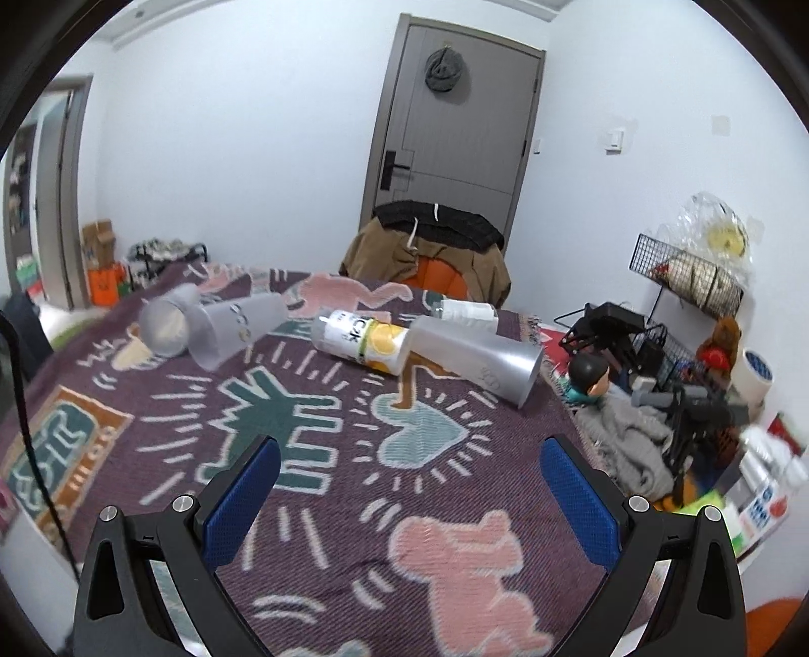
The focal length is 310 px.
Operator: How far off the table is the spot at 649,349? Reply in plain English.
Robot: It's 7.4 centimetres up.
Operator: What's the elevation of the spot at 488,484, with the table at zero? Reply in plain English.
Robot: Its height is 0.0 centimetres.
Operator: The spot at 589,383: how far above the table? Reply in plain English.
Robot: Its height is 4.8 centimetres.
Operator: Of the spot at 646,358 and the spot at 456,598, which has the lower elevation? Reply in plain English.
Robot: The spot at 456,598 is lower.
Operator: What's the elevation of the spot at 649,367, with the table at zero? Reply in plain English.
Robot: It's 3.8 centimetres up.
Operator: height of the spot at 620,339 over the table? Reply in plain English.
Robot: It's 6.6 centimetres up.
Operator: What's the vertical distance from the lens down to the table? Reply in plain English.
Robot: It's 24.3 centimetres up.
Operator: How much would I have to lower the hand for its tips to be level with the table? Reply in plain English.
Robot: The tips are 14.6 centimetres up.
